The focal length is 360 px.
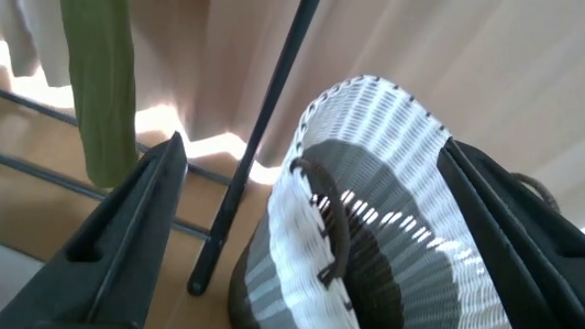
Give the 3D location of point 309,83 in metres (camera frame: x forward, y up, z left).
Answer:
(0.740, 0.169, -0.036)

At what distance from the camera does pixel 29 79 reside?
0.836 metres

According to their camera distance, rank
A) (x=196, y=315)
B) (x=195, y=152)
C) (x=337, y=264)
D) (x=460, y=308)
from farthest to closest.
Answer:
1. (x=195, y=152)
2. (x=196, y=315)
3. (x=460, y=308)
4. (x=337, y=264)

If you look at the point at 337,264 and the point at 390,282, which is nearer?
the point at 337,264

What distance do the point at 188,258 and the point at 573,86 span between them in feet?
2.661

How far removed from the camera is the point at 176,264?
0.736m

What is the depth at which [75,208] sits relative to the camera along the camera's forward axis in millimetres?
723

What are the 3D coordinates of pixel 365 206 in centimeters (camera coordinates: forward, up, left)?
(75.1, -8.8, -15.4)

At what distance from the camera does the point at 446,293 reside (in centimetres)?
58.4

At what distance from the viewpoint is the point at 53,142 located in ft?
2.544

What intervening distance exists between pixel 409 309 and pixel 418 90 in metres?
0.415

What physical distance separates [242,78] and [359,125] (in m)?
0.295

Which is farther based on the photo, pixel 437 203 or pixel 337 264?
pixel 437 203

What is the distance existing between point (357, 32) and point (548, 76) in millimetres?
352

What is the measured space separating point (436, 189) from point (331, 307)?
1.093ft

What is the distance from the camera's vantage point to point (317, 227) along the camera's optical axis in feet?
1.242

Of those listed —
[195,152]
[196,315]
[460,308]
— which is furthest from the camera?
[195,152]

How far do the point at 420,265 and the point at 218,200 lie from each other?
46.3 centimetres

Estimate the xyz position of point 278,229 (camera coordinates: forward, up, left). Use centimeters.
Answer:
(45.9, -8.4, 1.8)

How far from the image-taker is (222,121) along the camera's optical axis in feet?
2.997

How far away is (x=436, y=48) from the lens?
63.3 centimetres

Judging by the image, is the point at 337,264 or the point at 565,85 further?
the point at 565,85

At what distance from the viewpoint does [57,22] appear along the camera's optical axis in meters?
0.778
